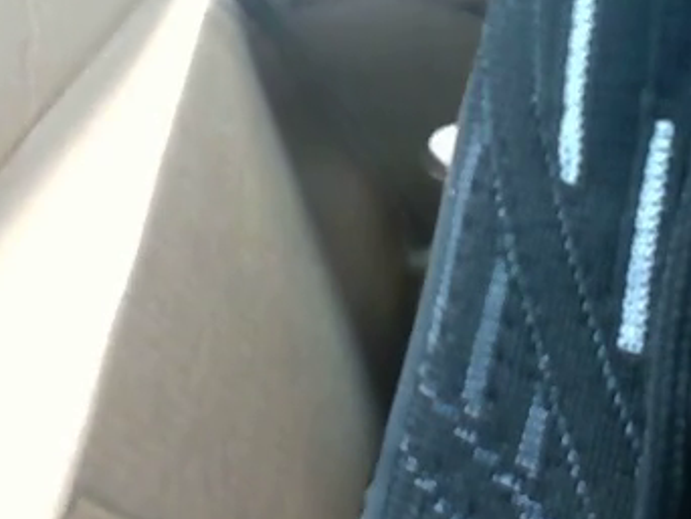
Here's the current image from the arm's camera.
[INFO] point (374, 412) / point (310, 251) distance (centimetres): 5.2
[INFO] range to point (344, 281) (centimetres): 33.3
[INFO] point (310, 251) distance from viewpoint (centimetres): 31.9
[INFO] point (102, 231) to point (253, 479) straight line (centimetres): 6.6
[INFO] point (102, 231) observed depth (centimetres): 28.6
